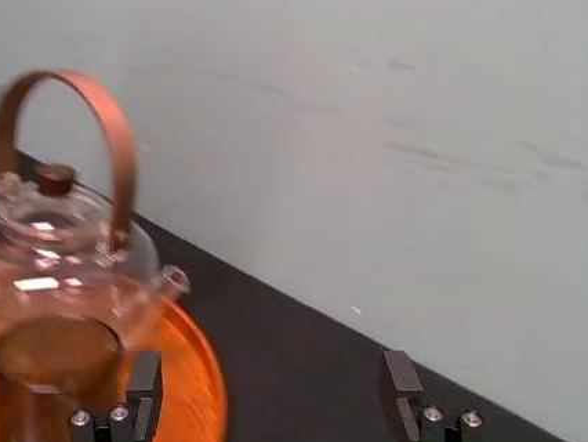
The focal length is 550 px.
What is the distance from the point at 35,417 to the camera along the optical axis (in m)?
0.250

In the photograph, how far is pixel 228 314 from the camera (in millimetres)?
466

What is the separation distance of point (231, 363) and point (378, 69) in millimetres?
256

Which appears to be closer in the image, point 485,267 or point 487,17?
point 487,17

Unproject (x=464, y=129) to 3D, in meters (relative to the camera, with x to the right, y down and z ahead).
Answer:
(0.125, -0.068, 0.408)

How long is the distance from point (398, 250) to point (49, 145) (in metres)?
0.533

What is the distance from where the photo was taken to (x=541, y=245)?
39.4 cm

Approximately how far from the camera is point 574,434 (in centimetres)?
40.5

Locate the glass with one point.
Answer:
[57,398]

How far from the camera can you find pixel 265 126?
20.20 inches

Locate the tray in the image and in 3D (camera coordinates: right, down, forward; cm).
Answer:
[193,384], at (-6.8, 11.1, 36.6)

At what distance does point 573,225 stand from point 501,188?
0.052 meters

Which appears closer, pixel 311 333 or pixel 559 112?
pixel 559 112

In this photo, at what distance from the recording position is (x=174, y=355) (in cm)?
39.2

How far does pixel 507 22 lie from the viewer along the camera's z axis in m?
0.376

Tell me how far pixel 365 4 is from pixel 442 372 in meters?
0.303

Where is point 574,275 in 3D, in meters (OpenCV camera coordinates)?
(0.191, 0.037, 0.385)

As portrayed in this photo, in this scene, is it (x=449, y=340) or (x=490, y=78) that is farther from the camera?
(x=449, y=340)

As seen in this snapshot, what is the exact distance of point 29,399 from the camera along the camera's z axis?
0.804 ft
